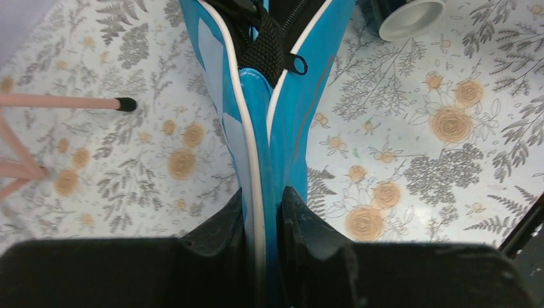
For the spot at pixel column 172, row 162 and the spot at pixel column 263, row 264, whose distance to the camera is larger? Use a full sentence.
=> Between the spot at pixel column 263, row 264 and the spot at pixel column 172, row 162, the one that lies farther from the camera is the spot at pixel column 172, row 162.
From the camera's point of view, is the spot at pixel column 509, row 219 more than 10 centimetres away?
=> yes
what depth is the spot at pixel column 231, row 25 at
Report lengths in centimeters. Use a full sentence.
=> The camera is separated from the spot at pixel column 231, row 25 by 10.4 centimetres.
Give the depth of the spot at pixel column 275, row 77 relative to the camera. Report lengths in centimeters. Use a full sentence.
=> From where the picture was taken, the spot at pixel column 275, row 77 is about 10.6 centimetres away.
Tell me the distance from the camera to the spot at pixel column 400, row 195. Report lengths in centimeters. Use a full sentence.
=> In this image, the depth of the spot at pixel column 400, row 195 is roughly 30.3 centimetres.
